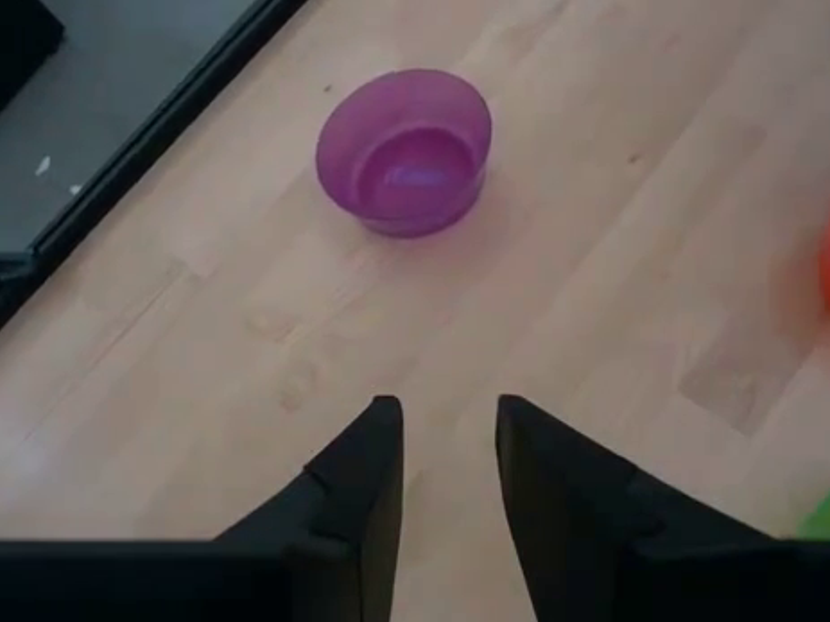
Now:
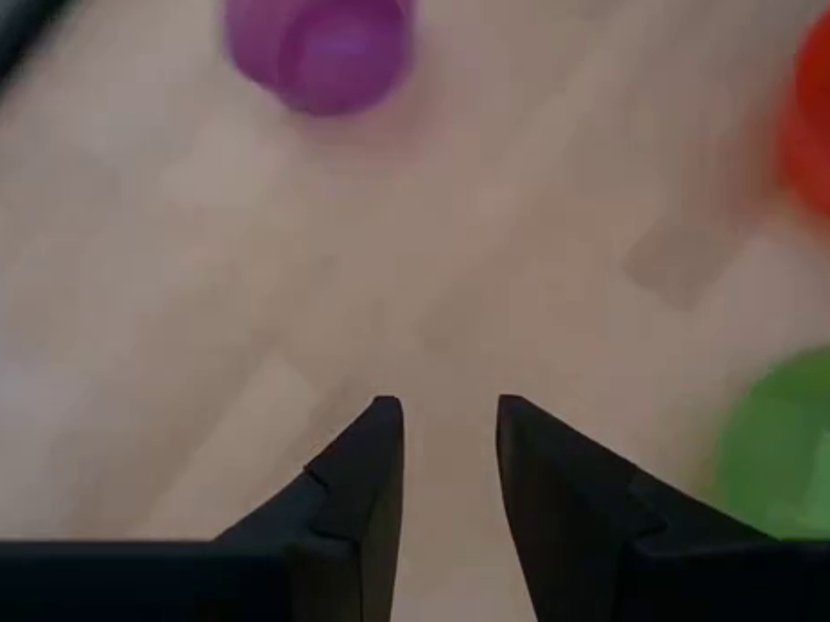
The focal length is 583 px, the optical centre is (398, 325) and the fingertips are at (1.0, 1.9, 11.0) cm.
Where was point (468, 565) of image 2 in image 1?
out of view
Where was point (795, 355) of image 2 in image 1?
out of view
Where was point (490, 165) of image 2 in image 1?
[551, 285]
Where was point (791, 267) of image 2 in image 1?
out of view
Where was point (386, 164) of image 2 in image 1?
[454, 281]
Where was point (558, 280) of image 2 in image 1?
[618, 394]
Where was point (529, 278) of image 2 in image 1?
[590, 391]
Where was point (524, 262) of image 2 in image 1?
[585, 375]
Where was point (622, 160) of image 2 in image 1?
[677, 285]
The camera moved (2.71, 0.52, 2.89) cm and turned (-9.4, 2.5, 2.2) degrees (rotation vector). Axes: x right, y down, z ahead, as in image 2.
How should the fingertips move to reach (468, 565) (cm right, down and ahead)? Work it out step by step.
Match in image 1: out of view, so can't triangulate
Depth by eye ≈ 29.4 cm
Right of the camera = (x - centre x) × depth / focal length = (468 - 398) × 29.4 / 583 = 3.5 cm
Down from the camera = (y - centre y) × depth / focal length = (565 - 325) × 29.4 / 583 = 12.1 cm
Offset = (right, down, depth) - fingertips = (3.5, 12.1, 29.4) - (1.0, 1.9, 11.0) = (2.5, 10.2, 18.4) cm
Between the fingers? no
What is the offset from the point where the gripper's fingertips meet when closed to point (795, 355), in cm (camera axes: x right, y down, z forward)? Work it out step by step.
Match in image 1: out of view, so can't triangulate
Depth by eye ≈ 27.9 cm
Right of the camera ≈ 19.2 cm
Down from the camera ≈ 1.5 cm
Offset = (right, down, depth) - fingertips = (19.2, 1.5, 27.9) - (1.0, 1.9, 11.0) = (18.2, -0.4, 16.9) cm
Between the fingers? no
